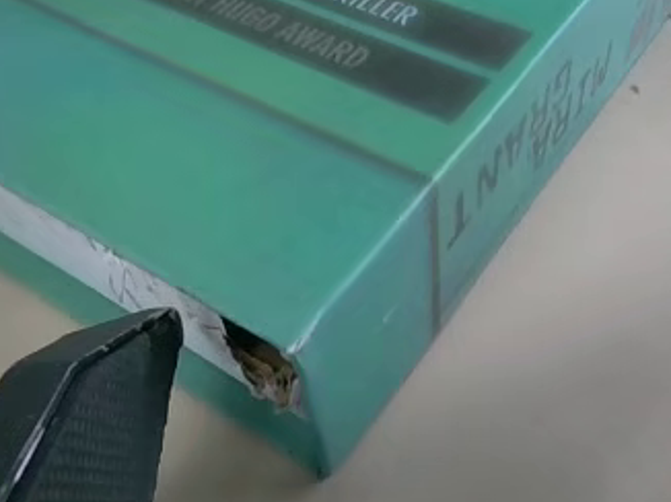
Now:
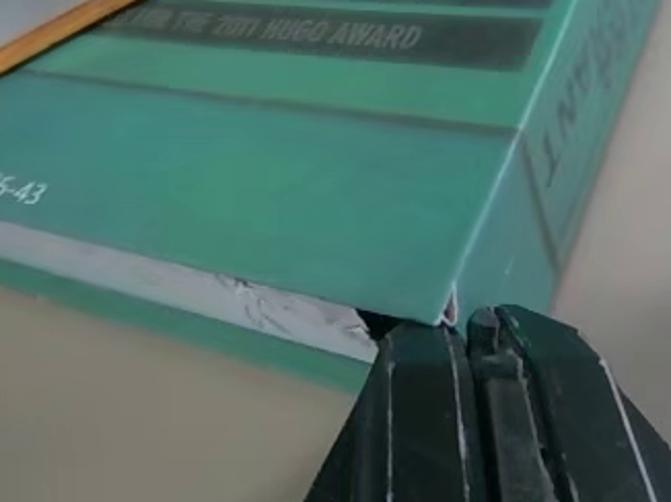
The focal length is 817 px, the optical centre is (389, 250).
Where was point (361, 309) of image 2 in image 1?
on the gripper
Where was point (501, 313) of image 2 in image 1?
on the gripper
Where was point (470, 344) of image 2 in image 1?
on the gripper
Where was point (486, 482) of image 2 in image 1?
on the gripper
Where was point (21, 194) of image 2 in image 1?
moved
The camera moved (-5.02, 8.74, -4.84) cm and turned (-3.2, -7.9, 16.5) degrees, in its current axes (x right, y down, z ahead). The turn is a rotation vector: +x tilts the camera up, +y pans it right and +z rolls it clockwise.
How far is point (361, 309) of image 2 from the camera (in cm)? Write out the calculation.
In image 1: it moves with the camera, so can't triangulate
Depth: about 9.8 cm
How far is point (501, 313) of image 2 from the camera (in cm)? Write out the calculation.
In image 1: it moves with the camera, so can't triangulate
Depth: about 9.0 cm
